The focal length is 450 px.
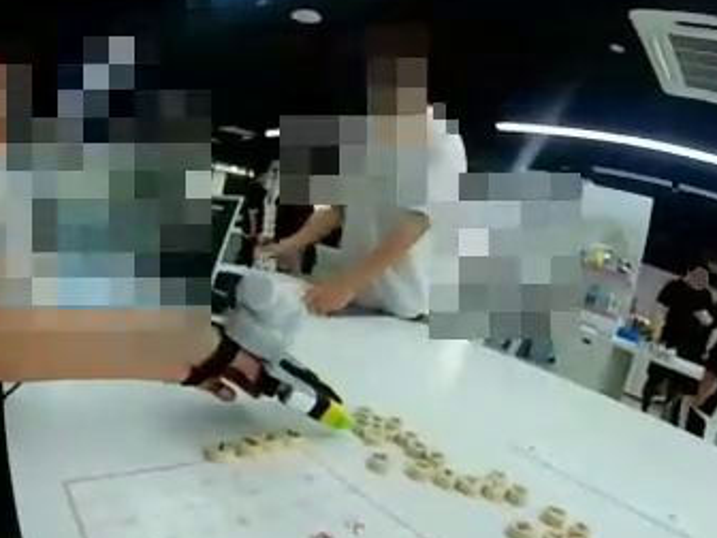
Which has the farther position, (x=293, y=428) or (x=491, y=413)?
(x=491, y=413)

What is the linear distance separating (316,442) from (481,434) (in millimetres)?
254

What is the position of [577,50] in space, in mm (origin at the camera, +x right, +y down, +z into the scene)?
(1459, -1565, 2552)

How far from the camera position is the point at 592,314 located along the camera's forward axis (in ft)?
11.82

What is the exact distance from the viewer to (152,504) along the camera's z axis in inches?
11.27

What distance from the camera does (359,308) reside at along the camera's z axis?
1.42 m

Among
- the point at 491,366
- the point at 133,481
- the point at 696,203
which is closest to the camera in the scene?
the point at 133,481

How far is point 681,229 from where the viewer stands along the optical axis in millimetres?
4340

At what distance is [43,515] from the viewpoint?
0.23 meters

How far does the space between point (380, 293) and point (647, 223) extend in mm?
3531

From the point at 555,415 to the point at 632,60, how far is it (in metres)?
2.73

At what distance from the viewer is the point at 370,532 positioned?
0.32 metres

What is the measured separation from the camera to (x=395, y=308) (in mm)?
1397

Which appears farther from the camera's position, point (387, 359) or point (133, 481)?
point (387, 359)

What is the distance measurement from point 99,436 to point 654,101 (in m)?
3.73

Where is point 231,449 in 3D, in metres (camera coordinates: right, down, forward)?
(-0.124, 0.172, 0.398)

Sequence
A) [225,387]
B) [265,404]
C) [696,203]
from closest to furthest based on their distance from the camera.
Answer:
[225,387] < [265,404] < [696,203]

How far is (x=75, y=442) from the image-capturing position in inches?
13.29

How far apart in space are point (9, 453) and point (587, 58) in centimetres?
341.1

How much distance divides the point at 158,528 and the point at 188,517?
0.03m

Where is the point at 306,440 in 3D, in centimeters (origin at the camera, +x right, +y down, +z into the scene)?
(-5.7, 18.6, 46.1)

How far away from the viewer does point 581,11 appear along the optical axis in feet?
6.92
